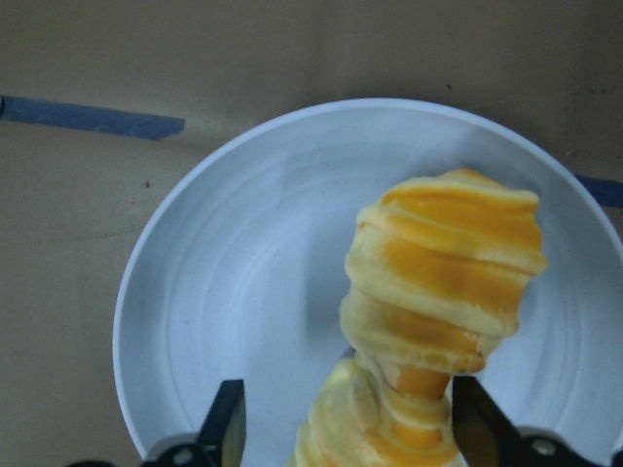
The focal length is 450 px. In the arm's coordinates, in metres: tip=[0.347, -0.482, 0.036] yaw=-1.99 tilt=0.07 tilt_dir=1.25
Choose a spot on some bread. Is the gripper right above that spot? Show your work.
Bread: pixel (439, 293)
Where the gripper would land: (346, 396)
Error right in the picture ≈ 0.029 m
Error up in the picture ≈ 0.040 m
Picture right, in the arm's axes = (cos(yaw), sin(yaw)) = (cos(-1.99), sin(-1.99)) = (-0.407, -0.913)
Picture up, in the arm's axes = (-sin(yaw), cos(yaw)) = (0.913, -0.407)
Move = error right × picture right + error up × picture up = 0.029 × (-0.407, -0.913) + 0.040 × (0.913, -0.407) = (0.025, -0.043) m
Goal = tip + move = (0.347, -0.482) + (0.025, -0.043) = (0.372, -0.525) m
Length of the move = √(0.025² + (-0.043)²) = 0.050 m
Lined up (within 0.02 m)? 0.050 ≥ 0.02, so no
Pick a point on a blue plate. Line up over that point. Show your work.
Blue plate: pixel (242, 293)
Where the gripper would land: (346, 396)
Error right in the picture ≈ -0.044 m
Error up in the picture ≈ 0.028 m
Picture right, in the arm's axes = (cos(yaw), sin(yaw)) = (cos(-1.99), sin(-1.99)) = (-0.407, -0.913)
Picture up, in the arm's axes = (-sin(yaw), cos(yaw)) = (0.913, -0.407)
Move = error right × picture right + error up × picture up = -0.044 × (-0.407, -0.913) + 0.028 × (0.913, -0.407) = (0.043, 0.029) m
Goal = tip + move = (0.347, -0.482) + (0.043, 0.029) = (0.390, -0.453) m
Length of the move = √(0.043² + 0.029²) = 0.052 m
Already lined up (within 0.02 m)? 0.052 ≥ 0.02, so no
